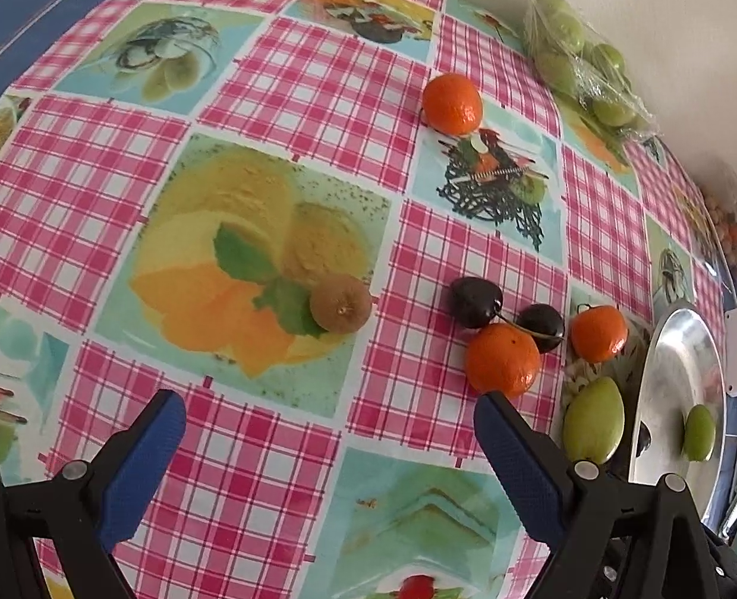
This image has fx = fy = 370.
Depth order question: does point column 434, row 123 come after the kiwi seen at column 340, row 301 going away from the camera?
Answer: yes
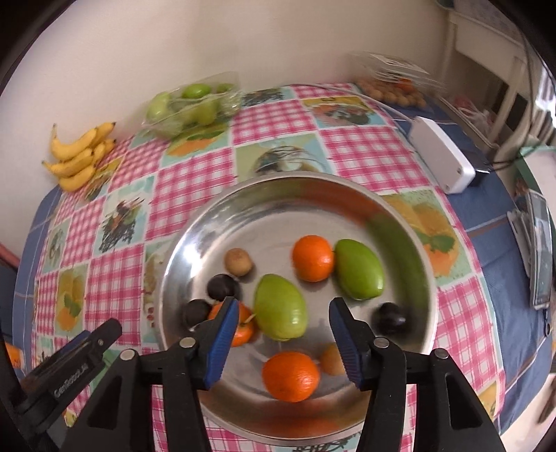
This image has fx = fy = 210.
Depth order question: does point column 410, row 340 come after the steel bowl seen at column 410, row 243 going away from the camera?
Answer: no
